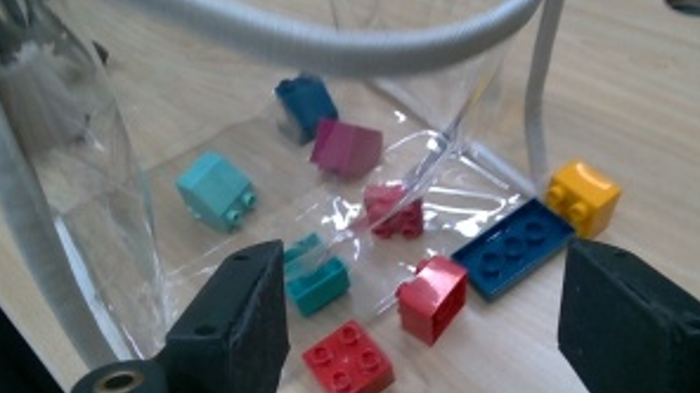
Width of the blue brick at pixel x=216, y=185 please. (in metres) roughly 0.042 metres
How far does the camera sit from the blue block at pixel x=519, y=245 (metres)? roughly 0.278 metres
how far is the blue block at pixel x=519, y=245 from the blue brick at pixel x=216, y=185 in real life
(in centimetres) roughly 17.9 centimetres
